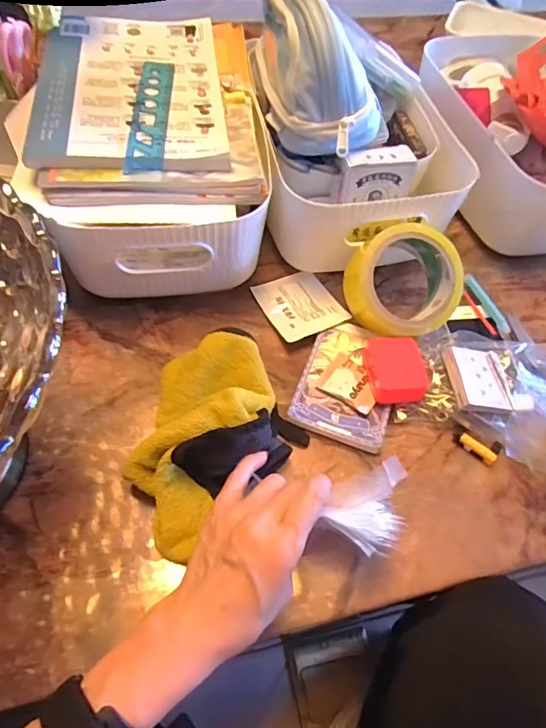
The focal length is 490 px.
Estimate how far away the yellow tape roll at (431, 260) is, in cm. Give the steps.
Edges: (342, 280), (464, 279)
Actual size ~ 11.6 cm
Size in pixels = sqrt((464 - 342)**2 + (280 - 279)**2) = 122 px
Depth = focal length * actual size / size in pixels = 490 * 11.6 / 122 = 46.6 cm
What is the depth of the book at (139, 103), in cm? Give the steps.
Edges: (31, 110), (224, 110)
Actual size ~ 18.5 cm
Size in pixels = 224 - 31 = 193 px
Depth = focal length * actual size / size in pixels = 490 * 18.5 / 193 = 47.0 cm
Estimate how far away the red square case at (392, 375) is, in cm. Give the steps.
Edges: (395, 337), (395, 405)
Actual size ~ 6.0 cm
Size in pixels = 405 - 337 = 68 px
Depth = focal length * actual size / size in pixels = 490 * 6.0 / 68 = 43.2 cm
